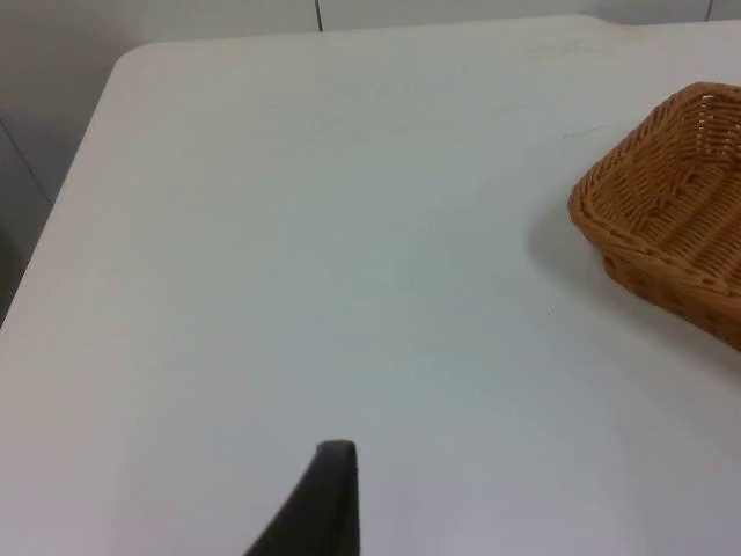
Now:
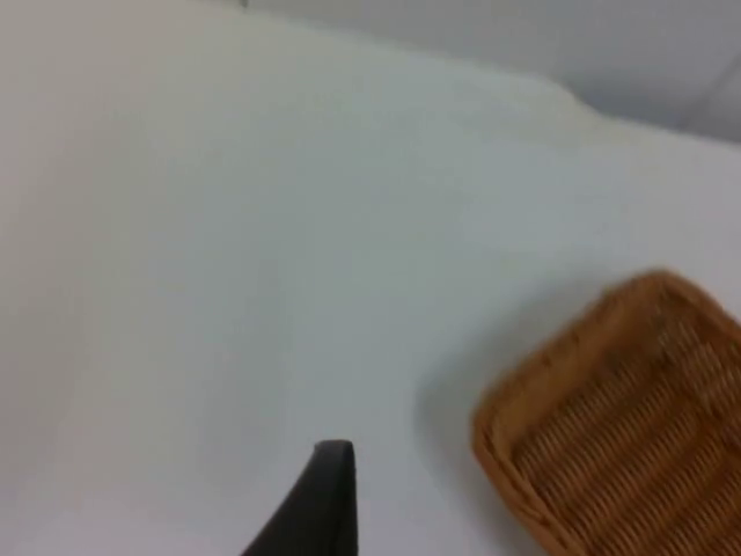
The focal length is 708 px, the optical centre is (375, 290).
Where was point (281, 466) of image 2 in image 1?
[425, 292]
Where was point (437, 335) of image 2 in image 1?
[529, 191]
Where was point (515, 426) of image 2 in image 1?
[611, 218]
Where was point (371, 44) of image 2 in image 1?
[423, 32]
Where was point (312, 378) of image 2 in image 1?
[434, 236]
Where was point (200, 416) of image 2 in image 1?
[354, 274]
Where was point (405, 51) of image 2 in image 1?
[452, 29]
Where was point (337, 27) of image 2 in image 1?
[394, 28]
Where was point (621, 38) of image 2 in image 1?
out of view
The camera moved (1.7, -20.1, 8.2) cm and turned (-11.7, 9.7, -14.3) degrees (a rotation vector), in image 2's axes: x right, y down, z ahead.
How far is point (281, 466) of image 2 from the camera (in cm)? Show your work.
In image 1: (425, 292)
Lens distortion: small
Corrected for the turn = (425, 292) rotated by (11.7, -9.7, 14.3) degrees = (322, 144)
Parallax in y = 144 - 466 = -322 px
Pixels from centre = 144 - 290 = -146 px
Depth = (focal length × move down - pixels from centre × move ahead) / parallax = (708 × (-20.1) - (-146) × 8.2) / (-322) = (-14230.8 - (-1197.2)) / (-322) = -13033.6 / (-322) = 40.5 cm
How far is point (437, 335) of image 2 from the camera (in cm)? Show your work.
In image 1: (529, 191)
Lens distortion: small
Corrected for the turn = (529, 191) rotated by (11.7, -9.7, 14.3) degrees = (450, 71)
Parallax in y = 71 - 335 = -264 px
Pixels from centre = 71 - 290 = -219 px
Depth = (focal length × move down - pixels from centre × move ahead) / parallax = (708 × (-20.1) - (-219) × 8.2) / (-264) = (-14230.8 - (-1795.8)) / (-264) = -12435 / (-264) = 47.1 cm
